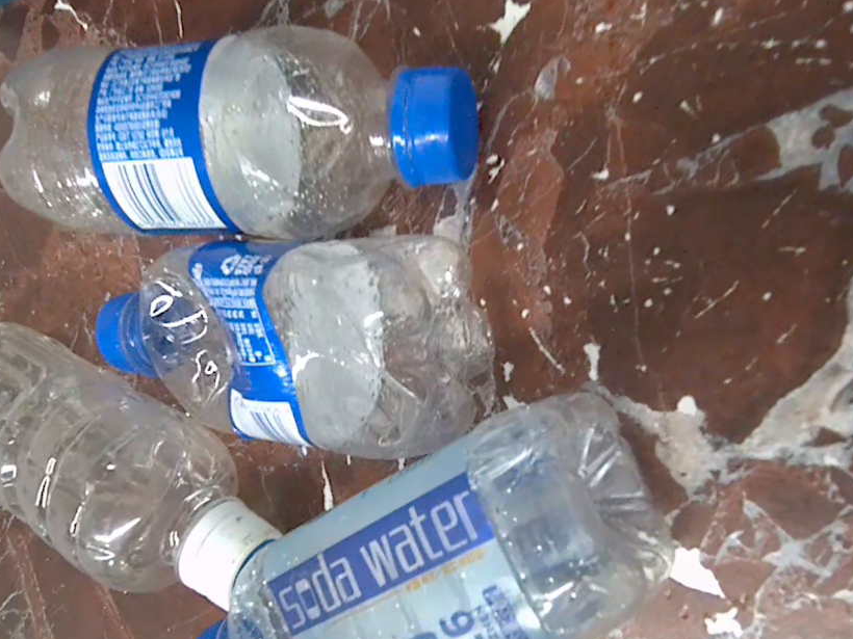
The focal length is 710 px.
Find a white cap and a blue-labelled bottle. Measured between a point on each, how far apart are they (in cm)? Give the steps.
White cap: pixel (226, 532), depth ≈ 23.4 cm
Blue-labelled bottle: pixel (254, 133), depth ≈ 19.7 cm
Offset in the image plane ≈ 11.3 cm
Depth offset = 23.4 − 19.7 = 3.7 cm
Total distance = √(offset in the image plane² + depth offset²) = √(11.3² + 3.7²) = 11.9 cm
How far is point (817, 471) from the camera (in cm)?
17.7
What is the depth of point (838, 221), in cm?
17.2
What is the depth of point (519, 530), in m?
0.158
